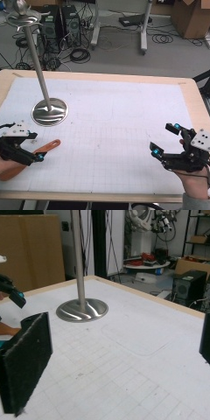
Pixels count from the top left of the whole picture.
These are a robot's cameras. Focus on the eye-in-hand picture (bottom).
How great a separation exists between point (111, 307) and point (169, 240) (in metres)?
3.365

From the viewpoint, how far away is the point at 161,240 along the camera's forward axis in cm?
352.4

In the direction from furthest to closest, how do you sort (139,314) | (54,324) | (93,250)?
(93,250)
(139,314)
(54,324)

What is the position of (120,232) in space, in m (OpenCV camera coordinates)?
(0.202, -1.087, 2.491)

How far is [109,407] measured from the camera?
0.899 ft

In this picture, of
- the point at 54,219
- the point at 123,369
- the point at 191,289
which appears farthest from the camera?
the point at 54,219

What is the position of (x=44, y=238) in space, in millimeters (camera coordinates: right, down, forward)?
(-597, -753, 1864)

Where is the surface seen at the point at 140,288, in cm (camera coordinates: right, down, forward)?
(47.3, -35.7, 254.0)

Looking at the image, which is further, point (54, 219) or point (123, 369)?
point (54, 219)

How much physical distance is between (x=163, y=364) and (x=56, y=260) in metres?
1.911

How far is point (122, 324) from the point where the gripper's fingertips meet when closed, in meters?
0.364

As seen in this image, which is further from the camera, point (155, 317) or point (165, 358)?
point (155, 317)

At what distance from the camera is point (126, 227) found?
119.31 inches

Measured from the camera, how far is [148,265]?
2983 millimetres

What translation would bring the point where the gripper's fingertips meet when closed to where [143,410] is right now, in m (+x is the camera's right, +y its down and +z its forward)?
(0.046, 0.129, 0.155)

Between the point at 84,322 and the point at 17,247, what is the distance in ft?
5.230

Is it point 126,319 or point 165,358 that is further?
point 126,319

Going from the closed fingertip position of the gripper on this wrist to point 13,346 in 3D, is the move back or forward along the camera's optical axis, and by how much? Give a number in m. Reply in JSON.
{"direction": "back", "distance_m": 0.044}

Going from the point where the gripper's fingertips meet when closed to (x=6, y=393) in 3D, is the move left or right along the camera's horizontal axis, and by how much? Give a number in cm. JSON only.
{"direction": "left", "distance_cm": 4.4}

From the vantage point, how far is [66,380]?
1.051 feet

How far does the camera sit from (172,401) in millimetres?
279

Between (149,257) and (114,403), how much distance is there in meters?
3.032

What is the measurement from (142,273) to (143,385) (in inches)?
110.49

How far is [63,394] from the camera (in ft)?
0.970

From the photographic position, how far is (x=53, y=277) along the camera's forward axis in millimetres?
2078

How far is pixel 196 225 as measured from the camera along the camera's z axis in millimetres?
3098
